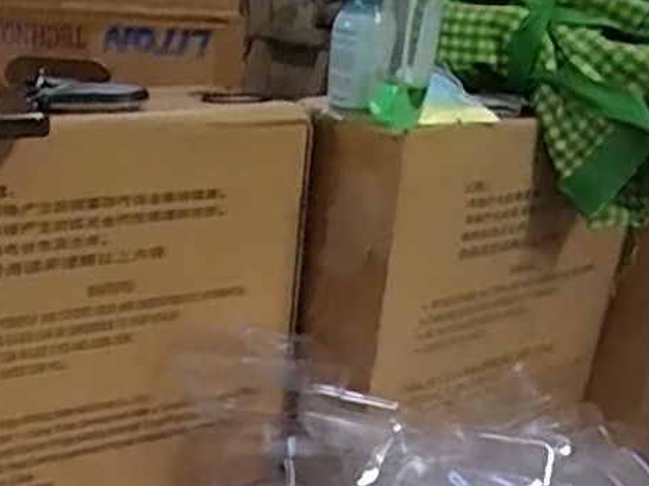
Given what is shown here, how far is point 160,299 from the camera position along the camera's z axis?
0.56m

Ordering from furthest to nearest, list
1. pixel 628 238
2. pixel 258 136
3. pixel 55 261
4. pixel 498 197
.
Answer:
pixel 628 238, pixel 498 197, pixel 258 136, pixel 55 261

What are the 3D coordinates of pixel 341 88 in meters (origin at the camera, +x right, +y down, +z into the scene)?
(0.010, -0.103, 0.612)

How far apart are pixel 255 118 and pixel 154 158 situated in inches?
2.97

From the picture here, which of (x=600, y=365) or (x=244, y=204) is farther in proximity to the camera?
(x=600, y=365)

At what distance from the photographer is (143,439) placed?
1.932ft

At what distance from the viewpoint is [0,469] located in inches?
21.00

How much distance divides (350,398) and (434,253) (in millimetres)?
116

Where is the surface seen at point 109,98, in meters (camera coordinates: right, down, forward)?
(-0.130, -0.088, 0.533)

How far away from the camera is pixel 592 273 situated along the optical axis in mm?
753

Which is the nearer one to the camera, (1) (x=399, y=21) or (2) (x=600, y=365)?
(1) (x=399, y=21)

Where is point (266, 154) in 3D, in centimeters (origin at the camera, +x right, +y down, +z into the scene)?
(-3.8, -5.7, 57.9)

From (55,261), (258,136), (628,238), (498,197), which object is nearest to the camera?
(55,261)

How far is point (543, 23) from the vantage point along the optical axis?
2.149 feet

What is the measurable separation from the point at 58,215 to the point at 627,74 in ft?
1.24

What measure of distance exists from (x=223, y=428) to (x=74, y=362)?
0.12m

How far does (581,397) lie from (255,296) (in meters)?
0.34

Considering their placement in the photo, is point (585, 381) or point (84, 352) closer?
point (84, 352)

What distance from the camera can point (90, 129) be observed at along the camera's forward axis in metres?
0.51

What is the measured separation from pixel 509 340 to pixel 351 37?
0.864 feet

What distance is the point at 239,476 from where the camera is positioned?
625 mm

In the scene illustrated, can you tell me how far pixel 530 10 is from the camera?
661 mm

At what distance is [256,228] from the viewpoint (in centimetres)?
59.2
